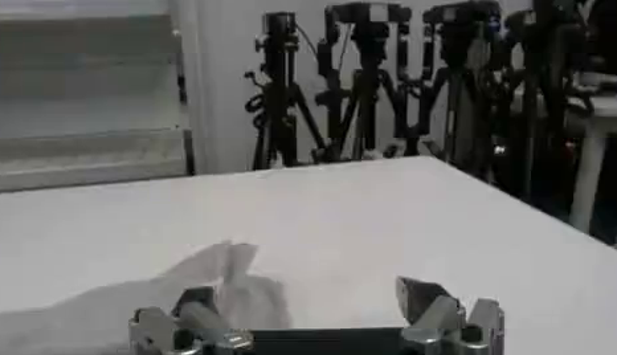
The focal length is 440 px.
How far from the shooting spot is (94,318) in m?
0.328

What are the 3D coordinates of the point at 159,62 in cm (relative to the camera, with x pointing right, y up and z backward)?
(-45.4, 34.7, -134.3)

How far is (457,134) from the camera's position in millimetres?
1315

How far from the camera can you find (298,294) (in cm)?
37.7

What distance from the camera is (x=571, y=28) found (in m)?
1.208

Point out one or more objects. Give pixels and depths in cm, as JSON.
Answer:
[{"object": "T-shirt", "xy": [73, 330], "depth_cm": 31.4}]

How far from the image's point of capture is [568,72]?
1.245 meters

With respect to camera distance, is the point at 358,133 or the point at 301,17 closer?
the point at 358,133

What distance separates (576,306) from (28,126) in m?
1.461

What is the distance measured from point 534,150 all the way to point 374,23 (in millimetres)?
618

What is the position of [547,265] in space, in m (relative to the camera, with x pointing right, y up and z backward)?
(0.226, -0.083, -0.410)

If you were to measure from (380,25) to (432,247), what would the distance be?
2.953 feet

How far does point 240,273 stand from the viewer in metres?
0.397

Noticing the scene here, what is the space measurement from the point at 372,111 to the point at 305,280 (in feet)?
3.148

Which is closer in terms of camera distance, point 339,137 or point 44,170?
point 44,170

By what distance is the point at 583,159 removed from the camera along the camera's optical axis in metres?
1.304

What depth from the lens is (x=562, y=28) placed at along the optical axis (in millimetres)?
1215

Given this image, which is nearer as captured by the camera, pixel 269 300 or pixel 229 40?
pixel 269 300
